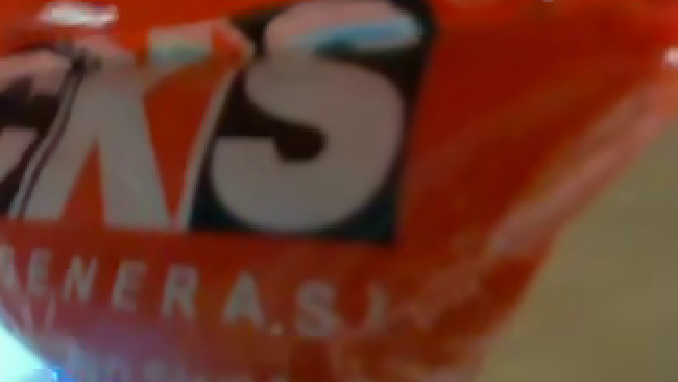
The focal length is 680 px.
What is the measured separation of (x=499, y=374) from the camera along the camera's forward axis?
1.014ft

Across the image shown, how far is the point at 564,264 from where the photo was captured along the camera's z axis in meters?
0.312

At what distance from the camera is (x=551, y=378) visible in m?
0.299

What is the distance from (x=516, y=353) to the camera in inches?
12.14

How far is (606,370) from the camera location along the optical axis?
0.291m

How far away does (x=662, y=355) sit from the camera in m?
0.284

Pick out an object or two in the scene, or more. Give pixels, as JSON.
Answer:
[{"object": "red snack packet", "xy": [295, 115]}]
